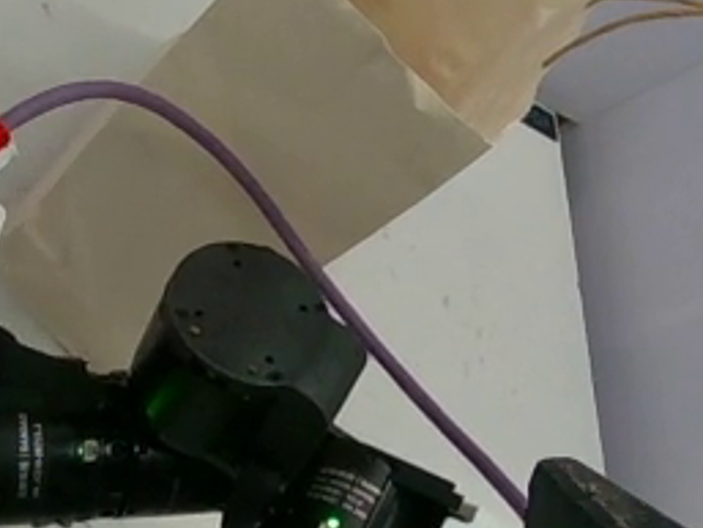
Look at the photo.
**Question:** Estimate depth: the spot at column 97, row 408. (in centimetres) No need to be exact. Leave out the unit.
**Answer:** 37

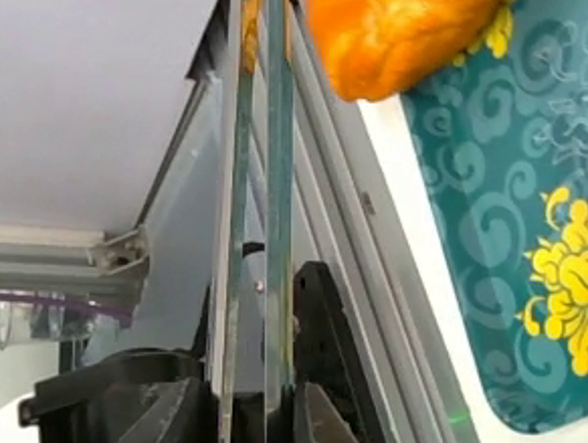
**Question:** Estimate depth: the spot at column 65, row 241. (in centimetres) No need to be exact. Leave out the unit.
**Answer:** 70

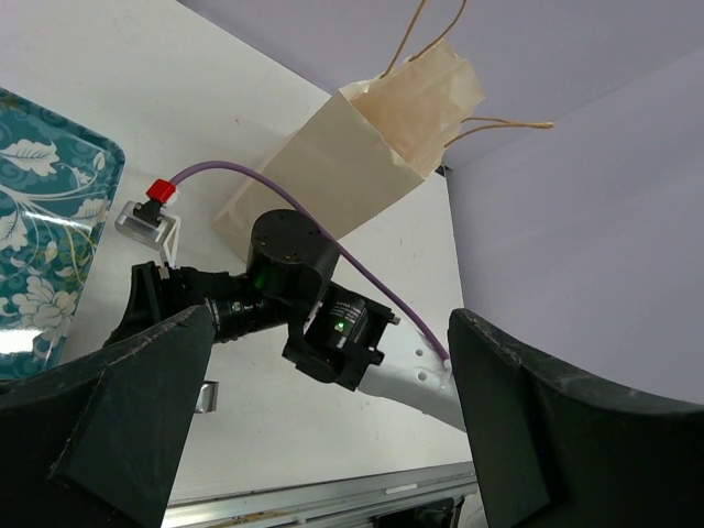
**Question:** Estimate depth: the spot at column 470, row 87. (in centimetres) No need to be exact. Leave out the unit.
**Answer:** 57

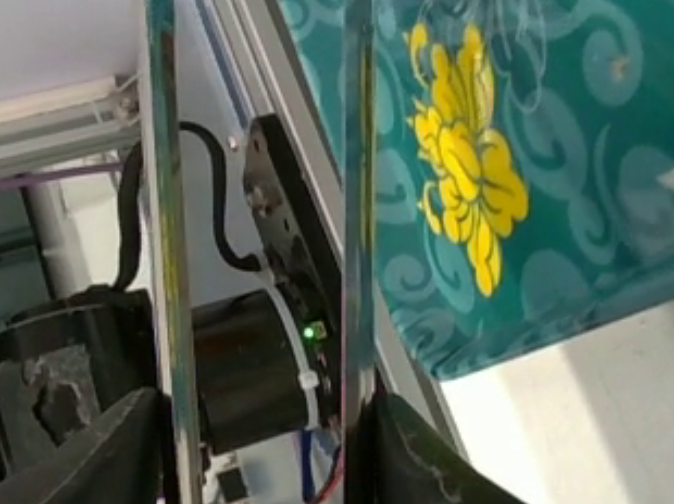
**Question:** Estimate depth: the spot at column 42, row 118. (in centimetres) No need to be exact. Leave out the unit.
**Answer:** 64

